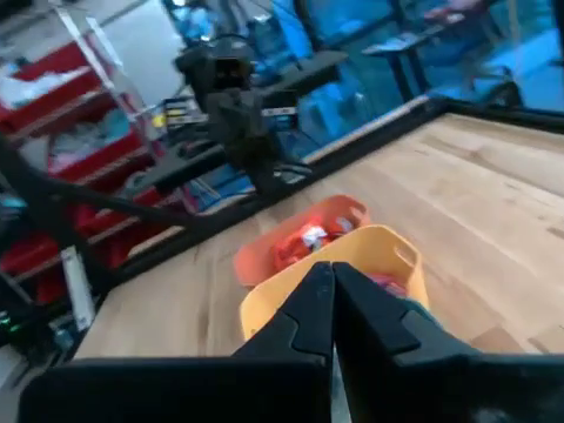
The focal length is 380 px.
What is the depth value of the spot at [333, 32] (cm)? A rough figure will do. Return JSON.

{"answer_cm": 326}

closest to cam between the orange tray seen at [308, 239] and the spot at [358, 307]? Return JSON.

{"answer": "spot at [358, 307]"}

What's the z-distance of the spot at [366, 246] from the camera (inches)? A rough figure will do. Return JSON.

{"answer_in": 15}

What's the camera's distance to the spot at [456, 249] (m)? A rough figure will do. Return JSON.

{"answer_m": 0.37}

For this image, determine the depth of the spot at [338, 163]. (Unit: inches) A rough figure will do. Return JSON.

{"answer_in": 29}

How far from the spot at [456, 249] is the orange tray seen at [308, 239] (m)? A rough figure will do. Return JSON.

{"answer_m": 0.17}

